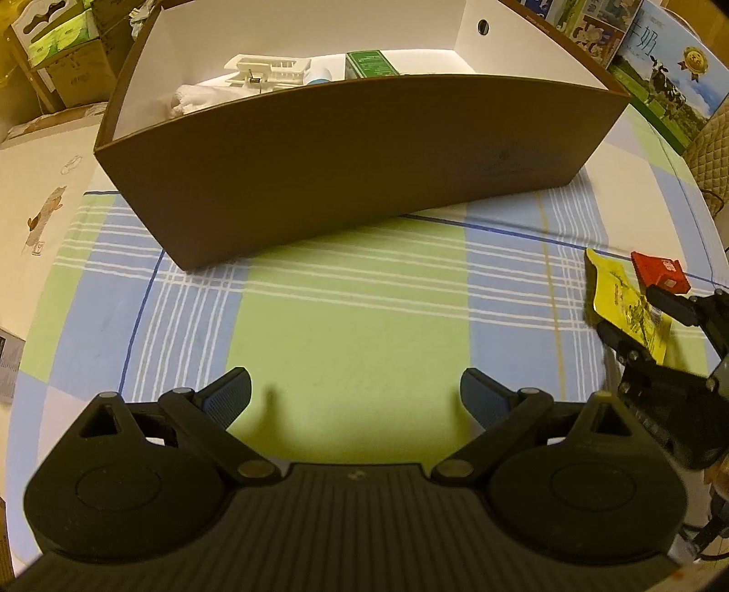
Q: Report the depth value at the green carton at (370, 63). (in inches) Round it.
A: Roughly 9 in from the viewpoint.
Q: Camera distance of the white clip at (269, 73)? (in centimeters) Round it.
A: 26 cm or so.
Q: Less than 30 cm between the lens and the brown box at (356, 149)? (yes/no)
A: yes
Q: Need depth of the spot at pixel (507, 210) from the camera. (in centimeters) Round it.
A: About 25 cm from the camera.
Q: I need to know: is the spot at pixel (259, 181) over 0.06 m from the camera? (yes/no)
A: yes
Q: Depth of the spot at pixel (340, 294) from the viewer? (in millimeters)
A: It's 213 mm away.
